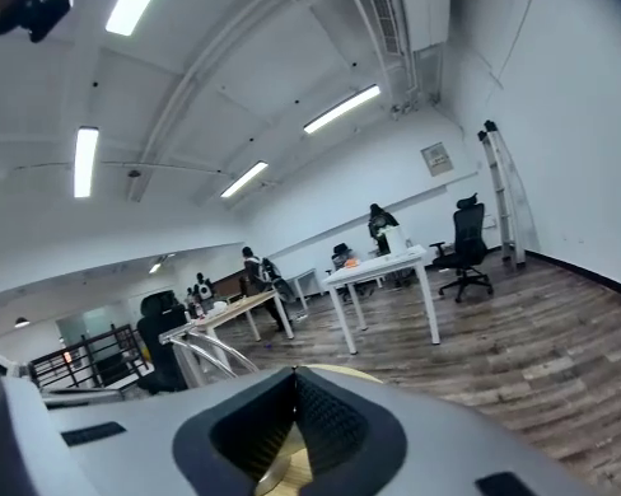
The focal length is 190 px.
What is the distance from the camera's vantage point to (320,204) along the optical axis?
14.732ft

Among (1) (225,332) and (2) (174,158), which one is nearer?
(2) (174,158)

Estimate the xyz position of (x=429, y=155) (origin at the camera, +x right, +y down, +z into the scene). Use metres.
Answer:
(2.297, -1.818, 3.326)

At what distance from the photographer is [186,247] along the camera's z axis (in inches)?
156.20

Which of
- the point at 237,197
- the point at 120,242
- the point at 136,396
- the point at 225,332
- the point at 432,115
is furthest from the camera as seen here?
the point at 237,197

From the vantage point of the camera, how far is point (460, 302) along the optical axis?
5.992 feet

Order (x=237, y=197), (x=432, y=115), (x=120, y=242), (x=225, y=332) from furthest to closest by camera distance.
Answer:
(x=237, y=197), (x=225, y=332), (x=432, y=115), (x=120, y=242)

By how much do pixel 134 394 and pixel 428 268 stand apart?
18.174ft

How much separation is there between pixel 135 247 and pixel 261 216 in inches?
127.96

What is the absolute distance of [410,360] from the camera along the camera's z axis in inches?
50.06

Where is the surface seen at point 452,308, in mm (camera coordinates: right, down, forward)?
(1545, 605, 1773)

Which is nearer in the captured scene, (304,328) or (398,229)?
(398,229)

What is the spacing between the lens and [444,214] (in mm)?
3338

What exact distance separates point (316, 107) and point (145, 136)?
2848 mm

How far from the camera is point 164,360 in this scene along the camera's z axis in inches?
44.40

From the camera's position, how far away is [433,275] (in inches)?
120.44

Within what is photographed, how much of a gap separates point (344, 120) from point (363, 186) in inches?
54.17

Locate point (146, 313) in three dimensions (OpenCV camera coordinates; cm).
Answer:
(-125.5, 47.4, 111.9)

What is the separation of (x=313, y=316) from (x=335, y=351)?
147.1 centimetres

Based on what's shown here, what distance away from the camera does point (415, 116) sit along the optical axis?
3.317m

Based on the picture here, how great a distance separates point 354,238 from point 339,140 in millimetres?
2195

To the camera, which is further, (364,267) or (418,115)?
(418,115)

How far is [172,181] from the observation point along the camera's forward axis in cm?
343.7
